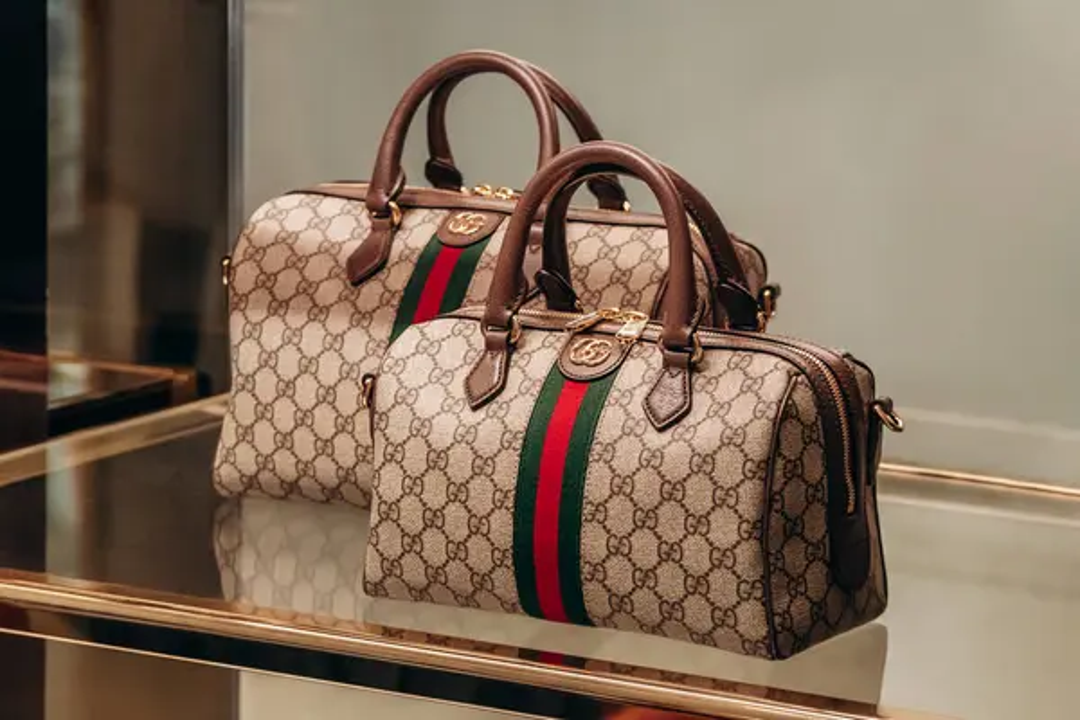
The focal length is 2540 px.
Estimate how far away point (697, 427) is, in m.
1.354
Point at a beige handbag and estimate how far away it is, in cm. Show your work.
Pixel: (393, 283)
Opposite edges: (215, 467), (593, 137)
Size in the image = √((593 − 215)² + (467 − 137)²) = 502 px
Real size ≈ 31.7 cm
Distance from the camera = focal length × real size / size in the image = 2540 × 31.7 / 502 = 160.4 cm
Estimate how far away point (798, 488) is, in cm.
135.0
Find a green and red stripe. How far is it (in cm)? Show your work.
Pixel: (555, 497)
Opposite edges: (542, 616), (557, 366)
Size in the image = √((557 − 542)² + (616 − 366)²) = 250 px
Real size ≈ 13.7 cm
Distance from the camera = focal length × real size / size in the image = 2540 × 13.7 / 250 = 139.2 cm
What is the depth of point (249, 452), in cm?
162.8
